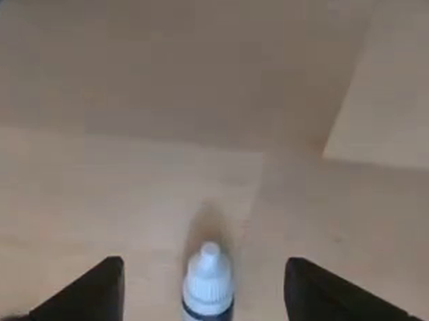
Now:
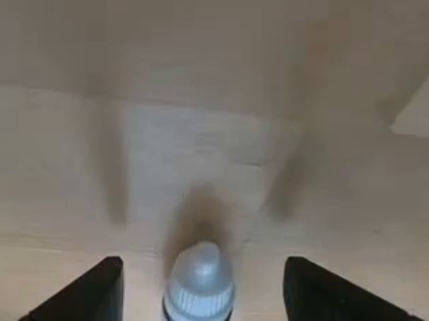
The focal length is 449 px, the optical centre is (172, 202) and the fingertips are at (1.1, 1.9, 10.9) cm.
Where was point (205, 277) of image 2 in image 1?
[209, 266]
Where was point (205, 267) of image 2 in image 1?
[209, 259]
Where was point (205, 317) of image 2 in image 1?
[212, 301]
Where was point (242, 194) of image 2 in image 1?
[235, 209]
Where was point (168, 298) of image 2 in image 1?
[185, 292]
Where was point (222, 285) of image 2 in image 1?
[223, 273]
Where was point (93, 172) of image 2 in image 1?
[129, 192]
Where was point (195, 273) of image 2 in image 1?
[203, 263]
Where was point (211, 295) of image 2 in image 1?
[215, 280]
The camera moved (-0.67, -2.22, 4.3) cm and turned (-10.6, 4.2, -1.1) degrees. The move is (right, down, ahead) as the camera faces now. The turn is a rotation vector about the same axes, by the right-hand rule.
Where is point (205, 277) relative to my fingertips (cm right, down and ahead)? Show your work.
Match in image 1: (209, 266)
Lens distortion: small
Corrected for the turn = (209, 266) rotated by (10.6, -4.2, 1.1) degrees = (175, 183)
Shift in y = 183 - 277 = -94 px
Pixels from centre = 183 - 202 = -19 px
Depth = (focal length * move down - pixels from centre * move ahead) / shift = (449 * (-2.22) - (-19) * 4.3) / (-94) = (-996.78 - (-81.7)) / (-94) = -915.08 / (-94) = 9.7 cm
Right of the camera = (x - centre x) * depth / focal length = (205 - 172) * 9.7 / 449 = 0.7 cm
Down from the camera = (y - centre y) * depth / focal length = (277 - 202) * 9.7 / 449 = 1.6 cm
Offset = (right, down, depth) - fingertips = (0.7, 1.6, 9.7) - (1.1, 1.9, 10.9) = (-0.4, -0.3, -1.2) cm
Is that point where the fingertips would close? yes
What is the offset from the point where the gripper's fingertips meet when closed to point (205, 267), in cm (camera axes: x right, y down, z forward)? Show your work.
Match in image 1: (209, 259)
Lens distortion: small
Corrected for the turn = (209, 259) rotated by (10.6, -4.2, 1.1) degrees = (175, 176)
Shift in y = 176 - 267 = -91 px
Pixels from centre = 176 - 202 = -26 px
Depth = (focal length * move down - pixels from centre * move ahead) / shift = (449 * (-2.22) - (-26) * 4.3) / (-91) = (-996.78 - (-111.8)) / (-91) = -884.98 / (-91) = 9.7 cm
Right of the camera = (x - centre x) * depth / focal length = (205 - 172) * 9.7 / 449 = 0.7 cm
Down from the camera = (y - centre y) * depth / focal length = (267 - 202) * 9.7 / 449 = 1.4 cm
Offset = (right, down, depth) - fingertips = (0.7, 1.4, 9.7) - (1.1, 1.9, 10.9) = (-0.4, -0.5, -1.2) cm
Is that point where the fingertips would close? yes
